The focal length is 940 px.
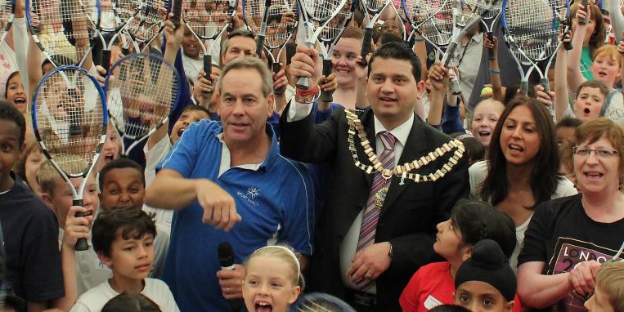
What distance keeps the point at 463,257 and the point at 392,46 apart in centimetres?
110

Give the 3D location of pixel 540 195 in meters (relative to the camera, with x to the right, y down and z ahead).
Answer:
(1.07, 0.19, 4.40)

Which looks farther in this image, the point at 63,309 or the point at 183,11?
the point at 183,11

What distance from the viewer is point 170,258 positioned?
4480 millimetres

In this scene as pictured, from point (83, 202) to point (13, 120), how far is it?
471mm

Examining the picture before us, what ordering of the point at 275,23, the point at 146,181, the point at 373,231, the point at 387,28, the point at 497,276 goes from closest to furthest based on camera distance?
the point at 497,276 < the point at 373,231 < the point at 146,181 < the point at 275,23 < the point at 387,28

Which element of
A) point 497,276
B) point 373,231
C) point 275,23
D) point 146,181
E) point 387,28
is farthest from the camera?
point 387,28

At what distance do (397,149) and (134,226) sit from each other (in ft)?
4.08

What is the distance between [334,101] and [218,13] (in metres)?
1.32

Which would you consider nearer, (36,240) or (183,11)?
(36,240)

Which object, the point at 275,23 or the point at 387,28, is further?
the point at 387,28

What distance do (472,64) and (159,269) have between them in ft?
12.5

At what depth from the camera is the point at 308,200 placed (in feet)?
14.6

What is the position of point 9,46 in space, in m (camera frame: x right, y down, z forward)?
(-2.23, -0.81, 7.00)

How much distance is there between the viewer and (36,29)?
19.3 ft

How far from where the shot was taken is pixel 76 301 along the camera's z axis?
413 centimetres

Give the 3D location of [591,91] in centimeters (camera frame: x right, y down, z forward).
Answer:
(182, -42, 609)

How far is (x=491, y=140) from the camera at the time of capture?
4487mm

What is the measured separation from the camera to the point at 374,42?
22.3ft

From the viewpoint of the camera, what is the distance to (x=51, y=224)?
4.06 m

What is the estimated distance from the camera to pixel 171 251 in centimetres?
446

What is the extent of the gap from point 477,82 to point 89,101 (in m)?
3.87

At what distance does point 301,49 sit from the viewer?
4198 mm
